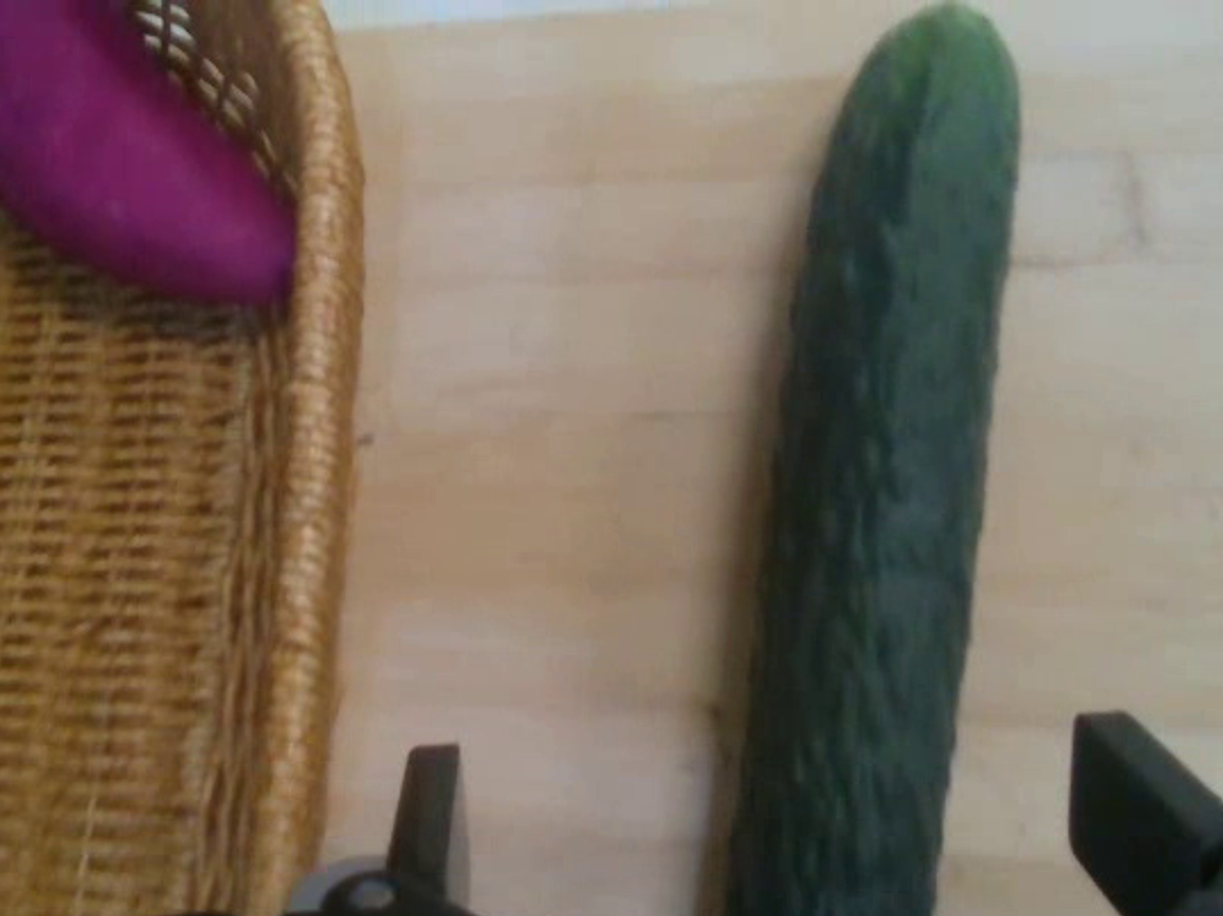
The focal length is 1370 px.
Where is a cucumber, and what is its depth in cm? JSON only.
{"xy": [896, 453], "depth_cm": 24.4}
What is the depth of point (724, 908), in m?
0.252
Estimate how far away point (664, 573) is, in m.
0.283
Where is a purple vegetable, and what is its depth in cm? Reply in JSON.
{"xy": [103, 146], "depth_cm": 29.1}
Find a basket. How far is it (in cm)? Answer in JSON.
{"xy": [12, 685], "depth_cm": 29.8}
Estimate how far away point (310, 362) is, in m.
0.228
